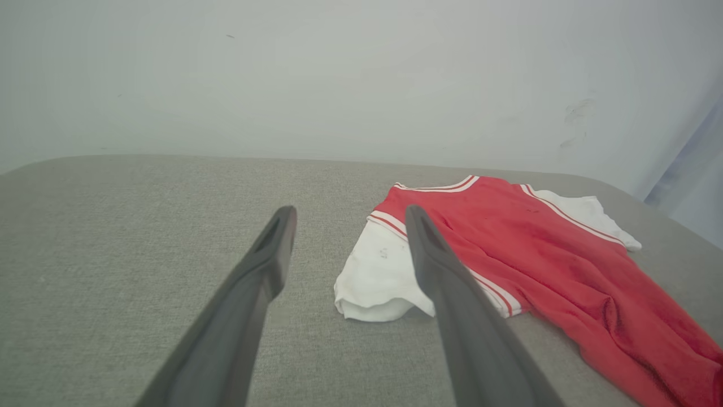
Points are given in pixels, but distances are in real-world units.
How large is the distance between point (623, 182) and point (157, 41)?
4.365 feet

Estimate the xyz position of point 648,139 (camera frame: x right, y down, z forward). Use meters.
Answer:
(0.899, -0.174, 0.816)

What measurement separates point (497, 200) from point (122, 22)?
660 mm

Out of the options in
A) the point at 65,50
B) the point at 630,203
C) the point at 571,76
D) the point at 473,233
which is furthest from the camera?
the point at 571,76

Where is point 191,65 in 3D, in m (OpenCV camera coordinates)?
(-0.305, -0.234, 0.488)

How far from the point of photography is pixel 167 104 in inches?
20.08

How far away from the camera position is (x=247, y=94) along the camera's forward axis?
53.1cm

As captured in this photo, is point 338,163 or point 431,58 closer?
point 338,163

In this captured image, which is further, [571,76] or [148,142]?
[571,76]

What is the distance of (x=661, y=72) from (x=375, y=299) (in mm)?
1032

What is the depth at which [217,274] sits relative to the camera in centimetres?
22.5

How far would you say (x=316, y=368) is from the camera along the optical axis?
0.179 meters

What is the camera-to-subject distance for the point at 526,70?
62.3cm

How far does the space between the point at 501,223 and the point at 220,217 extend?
0.316 meters

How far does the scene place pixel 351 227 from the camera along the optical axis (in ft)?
0.985

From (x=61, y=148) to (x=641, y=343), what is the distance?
89.8 centimetres

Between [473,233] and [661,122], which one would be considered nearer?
[473,233]

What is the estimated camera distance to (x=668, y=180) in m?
0.910

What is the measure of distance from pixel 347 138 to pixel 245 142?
0.215 metres

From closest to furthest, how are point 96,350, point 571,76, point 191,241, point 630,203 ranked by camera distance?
point 96,350 → point 191,241 → point 630,203 → point 571,76

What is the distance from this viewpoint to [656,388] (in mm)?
192

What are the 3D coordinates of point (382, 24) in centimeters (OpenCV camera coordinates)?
(4.1, -32.5, 51.8)

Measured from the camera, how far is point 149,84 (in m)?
0.488
